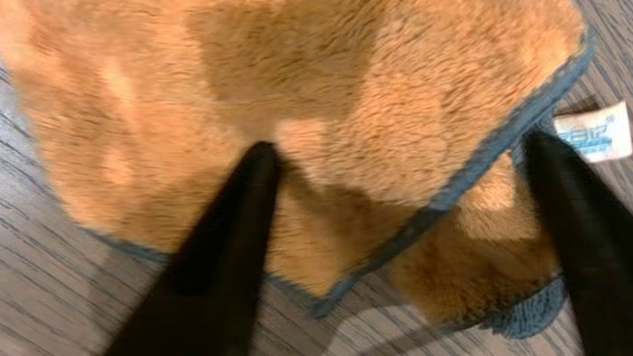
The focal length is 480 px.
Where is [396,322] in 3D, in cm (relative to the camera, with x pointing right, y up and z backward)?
(2.8, -5.1, -16.7)

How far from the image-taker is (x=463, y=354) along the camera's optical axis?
175 millimetres

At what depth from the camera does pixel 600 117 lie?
0.495ft

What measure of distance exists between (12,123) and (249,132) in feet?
0.223

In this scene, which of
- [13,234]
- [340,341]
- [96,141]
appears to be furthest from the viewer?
[340,341]

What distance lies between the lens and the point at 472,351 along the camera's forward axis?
0.574 ft

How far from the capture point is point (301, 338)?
16.5cm

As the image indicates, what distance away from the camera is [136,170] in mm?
125

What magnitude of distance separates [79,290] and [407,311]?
10.5 centimetres

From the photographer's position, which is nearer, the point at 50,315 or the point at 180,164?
the point at 180,164

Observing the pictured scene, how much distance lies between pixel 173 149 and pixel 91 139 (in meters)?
0.019

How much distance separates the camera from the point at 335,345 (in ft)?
0.550

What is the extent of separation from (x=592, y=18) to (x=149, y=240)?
153 millimetres

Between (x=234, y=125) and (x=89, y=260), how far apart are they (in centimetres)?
6.5

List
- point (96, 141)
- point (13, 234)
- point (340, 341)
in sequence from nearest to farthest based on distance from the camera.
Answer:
point (96, 141) < point (13, 234) < point (340, 341)

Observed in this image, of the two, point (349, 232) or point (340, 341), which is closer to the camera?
point (349, 232)

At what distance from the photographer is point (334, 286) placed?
0.139m

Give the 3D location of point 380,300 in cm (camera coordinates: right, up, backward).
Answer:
(2.2, -4.2, -16.4)

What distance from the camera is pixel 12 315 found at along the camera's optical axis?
0.152 meters

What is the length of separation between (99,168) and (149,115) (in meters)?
0.019

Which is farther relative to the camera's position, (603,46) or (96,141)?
(603,46)

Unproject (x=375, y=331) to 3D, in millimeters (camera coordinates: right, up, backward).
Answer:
(20, -54, -168)

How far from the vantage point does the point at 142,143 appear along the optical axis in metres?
0.123
